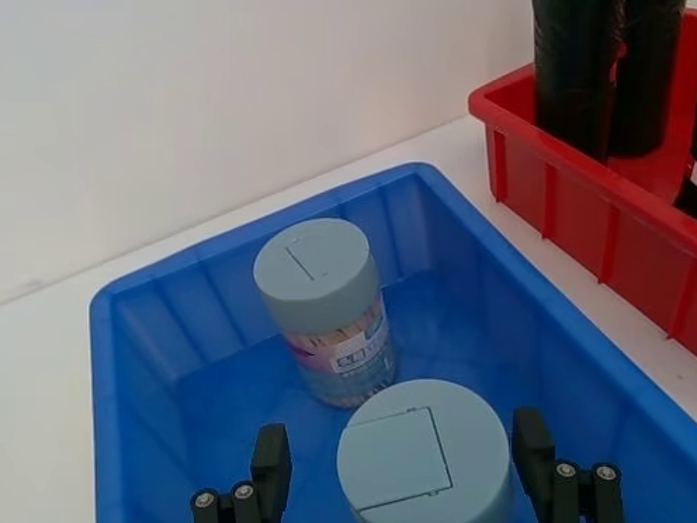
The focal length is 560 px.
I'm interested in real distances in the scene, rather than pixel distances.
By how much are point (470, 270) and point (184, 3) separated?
0.22m

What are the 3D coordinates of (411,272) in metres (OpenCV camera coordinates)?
(0.036, 0.006, 0.316)

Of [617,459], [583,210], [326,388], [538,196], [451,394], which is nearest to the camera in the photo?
[451,394]

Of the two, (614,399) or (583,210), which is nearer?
(614,399)

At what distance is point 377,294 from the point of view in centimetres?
22.7

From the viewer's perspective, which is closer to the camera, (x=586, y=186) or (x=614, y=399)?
(x=614, y=399)

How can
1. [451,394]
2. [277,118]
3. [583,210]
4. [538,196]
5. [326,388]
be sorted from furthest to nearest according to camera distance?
[277,118] → [538,196] → [583,210] → [326,388] → [451,394]

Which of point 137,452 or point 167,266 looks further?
point 167,266

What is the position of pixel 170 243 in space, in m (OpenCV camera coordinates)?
(-0.124, -0.012, 0.393)

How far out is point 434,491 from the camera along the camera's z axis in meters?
0.15

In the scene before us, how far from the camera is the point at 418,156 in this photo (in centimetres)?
41.2

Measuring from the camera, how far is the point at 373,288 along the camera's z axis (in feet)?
0.73

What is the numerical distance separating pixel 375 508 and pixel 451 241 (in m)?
0.15

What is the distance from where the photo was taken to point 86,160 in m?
0.35

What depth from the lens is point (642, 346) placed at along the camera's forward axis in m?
0.26

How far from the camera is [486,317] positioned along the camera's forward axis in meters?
0.26

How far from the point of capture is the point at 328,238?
22.8 cm

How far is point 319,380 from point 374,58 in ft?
0.79

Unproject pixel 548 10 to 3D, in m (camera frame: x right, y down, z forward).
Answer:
(0.096, -0.120, 0.257)

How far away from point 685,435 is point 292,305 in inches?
5.25

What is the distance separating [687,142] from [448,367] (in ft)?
0.78

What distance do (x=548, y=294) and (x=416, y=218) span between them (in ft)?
0.35

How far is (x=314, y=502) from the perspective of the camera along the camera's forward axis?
0.766ft
